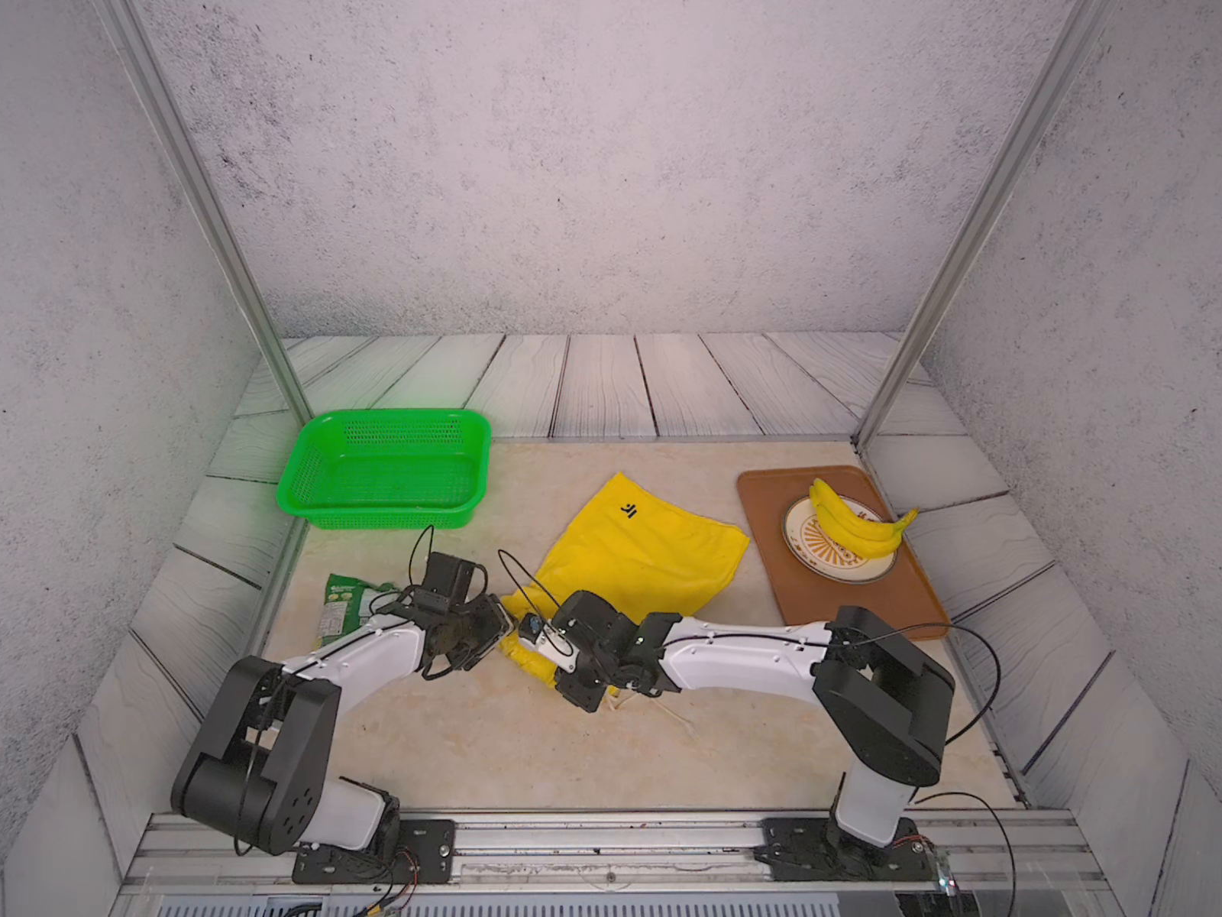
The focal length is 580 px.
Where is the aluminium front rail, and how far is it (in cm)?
(972, 853), 75.4 cm
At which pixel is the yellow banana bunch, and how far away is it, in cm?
(880, 540), 100.6 cm
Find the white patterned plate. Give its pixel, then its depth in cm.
(806, 537), 105.8 cm
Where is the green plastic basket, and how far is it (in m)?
(343, 469), 1.180 m
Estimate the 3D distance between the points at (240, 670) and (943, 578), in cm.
106.2
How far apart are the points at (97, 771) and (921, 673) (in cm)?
88.5
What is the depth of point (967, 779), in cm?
80.7
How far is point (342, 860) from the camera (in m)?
0.68
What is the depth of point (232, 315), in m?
0.98
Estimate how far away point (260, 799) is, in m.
0.43
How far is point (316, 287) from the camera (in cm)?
100.7
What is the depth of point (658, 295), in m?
1.02
